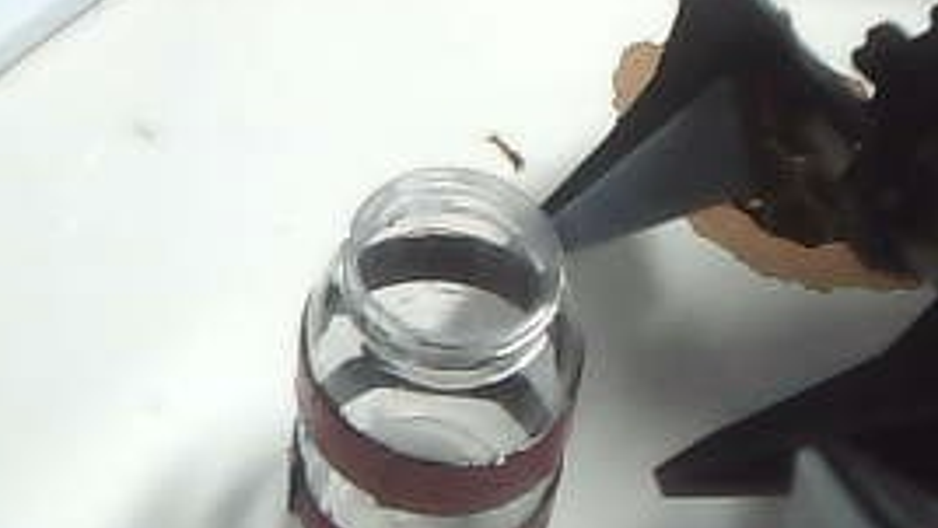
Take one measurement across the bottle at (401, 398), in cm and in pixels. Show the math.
Actual size ≈ 5.6 cm
Opposite edges: (299, 377), (566, 433)
Size in the image = √((566 − 299)² + (433 − 377)²) = 273 px
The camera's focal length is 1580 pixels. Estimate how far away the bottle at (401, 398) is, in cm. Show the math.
Depth = focal length × actual size / size in the image = 1580 × 5.6 / 273 = 32.4 cm
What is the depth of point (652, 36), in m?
0.522
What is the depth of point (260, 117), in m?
0.497
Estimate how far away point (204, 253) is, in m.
0.463
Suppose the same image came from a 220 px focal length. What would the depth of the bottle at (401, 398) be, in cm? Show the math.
Depth = focal length × actual size / size in the image = 220 × 5.6 / 273 = 4.5 cm
